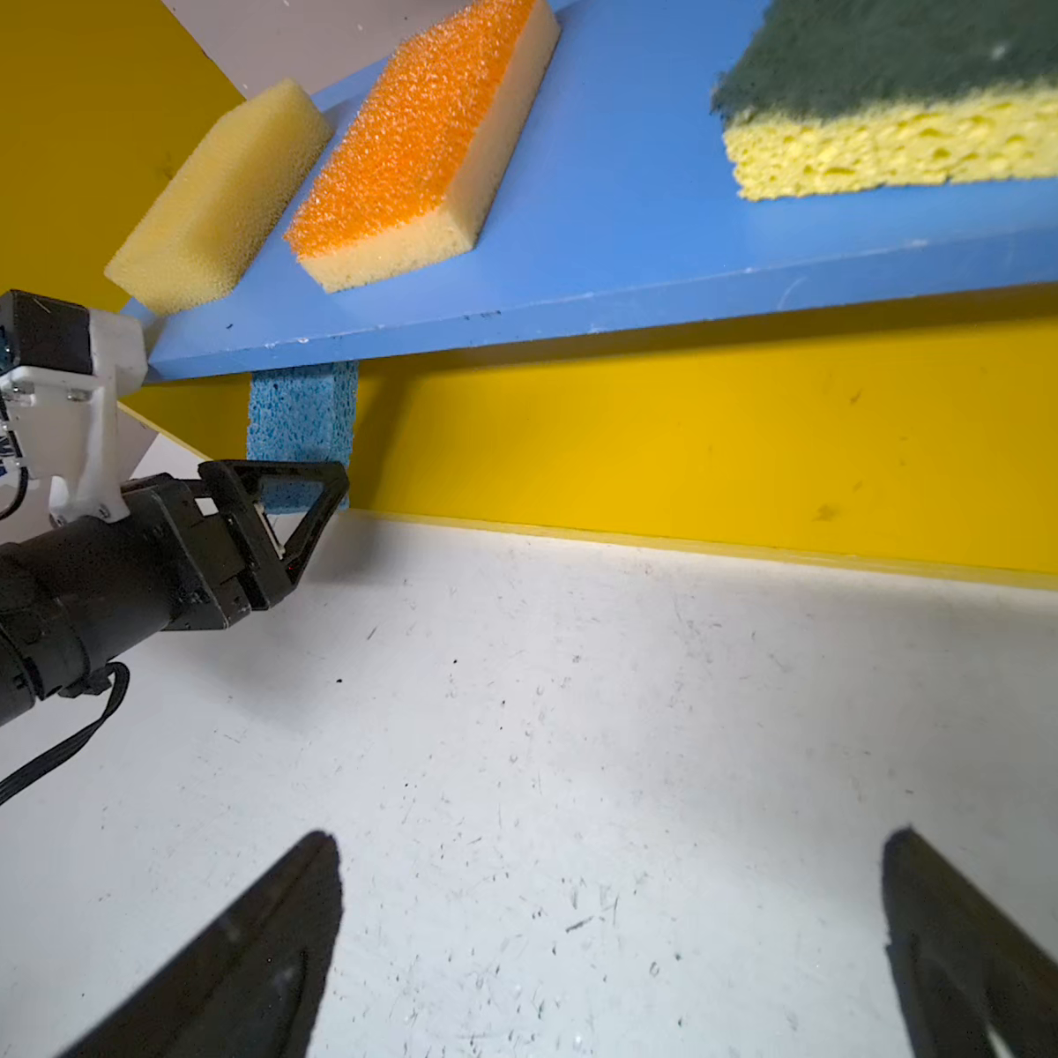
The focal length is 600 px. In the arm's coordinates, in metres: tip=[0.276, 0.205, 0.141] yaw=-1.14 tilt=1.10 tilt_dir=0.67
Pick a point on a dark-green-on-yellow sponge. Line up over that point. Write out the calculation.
Dark-green-on-yellow sponge: pixel (869, 93)
Going straight down, the gripper lands at: (781, 909)
Gap right in the picture ≈ 0.065 m
Gap up in the picture ≈ 0.109 m
Picture right, in the arm's axes = (cos(yaw), sin(yaw)) = (cos(-1.14), sin(-1.14)) = (0.418, -0.909)
Picture up, in the arm's axes = (-sin(yaw), cos(yaw)) = (0.909, 0.418)
Move = gap right · picture right + gap up · picture up = 0.065 · (0.418, -0.909) + 0.109 · (0.909, 0.418) = (0.126, -0.014) m
Goal = tip + move = (0.276, 0.205) + (0.126, -0.014) = (0.402, 0.191) m
Length of the move = √(0.126² + (-0.014)²) = 0.127 m
Already lined up (within 0.02 m)? 0.127 ≥ 0.02, so no
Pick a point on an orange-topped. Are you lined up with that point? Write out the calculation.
Orange-topped: pixel (393, 211)
Going straight down, the gripper lands at: (781, 909)
Gap right in the picture ≈ -0.060 m
Gap up in the picture ≈ 0.164 m
Picture right, in the arm's axes = (cos(yaw), sin(yaw)) = (cos(-1.14), sin(-1.14)) = (0.418, -0.909)
Picture up, in the arm's axes = (-sin(yaw), cos(yaw)) = (0.909, 0.418)
Move = gap right · picture right + gap up · picture up = -0.060 · (0.418, -0.909) + 0.164 · (0.909, 0.418) = (0.124, 0.123) m
Goal = tip + move = (0.276, 0.205) + (0.124, 0.123) = (0.400, 0.328) m
Length of the move = √(0.124² + 0.123²) = 0.175 m
Lined up (within 0.02 m)? 0.175 ≥ 0.02, so no
